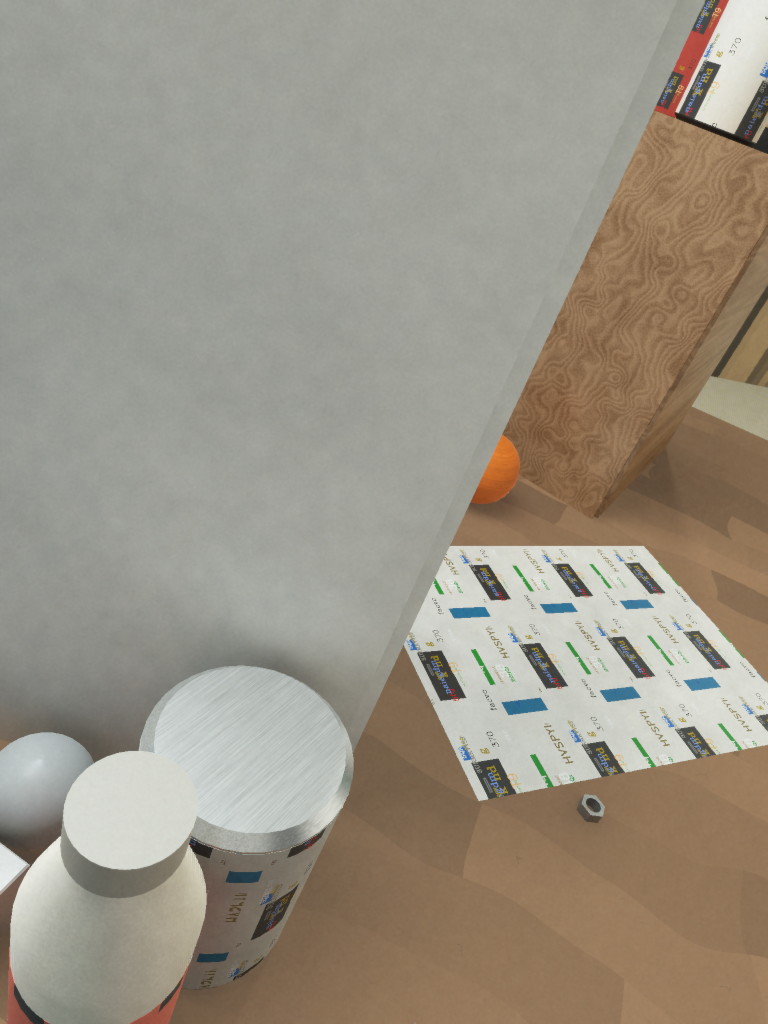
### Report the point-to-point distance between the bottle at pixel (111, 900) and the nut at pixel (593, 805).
31.2 centimeters

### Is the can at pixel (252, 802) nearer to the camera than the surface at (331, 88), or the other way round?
the surface at (331, 88)

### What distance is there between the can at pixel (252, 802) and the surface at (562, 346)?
52.0 centimeters

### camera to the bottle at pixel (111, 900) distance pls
16.7 centimeters

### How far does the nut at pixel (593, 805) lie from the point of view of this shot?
40.8 centimeters

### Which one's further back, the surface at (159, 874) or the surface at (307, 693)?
the surface at (307, 693)

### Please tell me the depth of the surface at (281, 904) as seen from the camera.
25.6 centimeters

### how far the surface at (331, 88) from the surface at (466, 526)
45.1 centimeters

